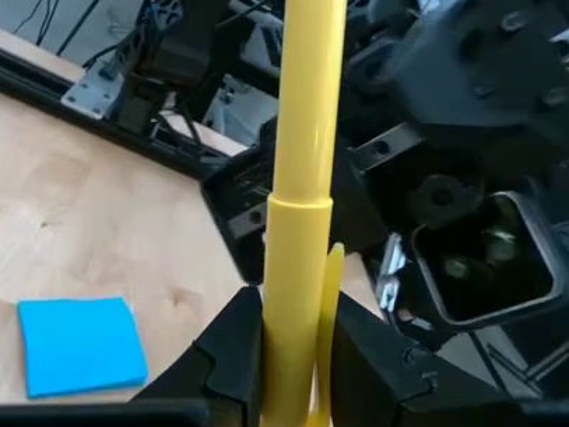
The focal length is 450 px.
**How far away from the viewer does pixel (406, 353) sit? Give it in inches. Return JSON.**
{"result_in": 2.8}

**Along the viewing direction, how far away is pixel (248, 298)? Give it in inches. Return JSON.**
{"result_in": 3.8}

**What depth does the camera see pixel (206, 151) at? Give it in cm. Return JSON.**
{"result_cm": 60.3}

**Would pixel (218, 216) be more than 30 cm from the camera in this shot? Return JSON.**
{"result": false}

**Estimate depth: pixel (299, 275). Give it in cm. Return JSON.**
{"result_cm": 8.3}

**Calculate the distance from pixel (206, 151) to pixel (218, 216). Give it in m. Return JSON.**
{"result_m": 0.413}

